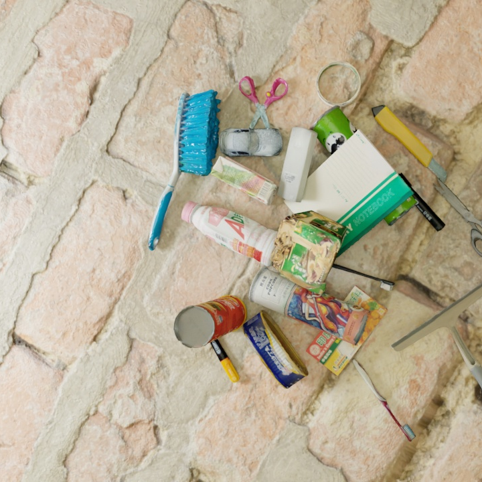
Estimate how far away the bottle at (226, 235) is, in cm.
115.5
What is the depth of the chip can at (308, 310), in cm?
111.9
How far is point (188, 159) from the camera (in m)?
1.140
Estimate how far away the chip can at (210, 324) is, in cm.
107.7
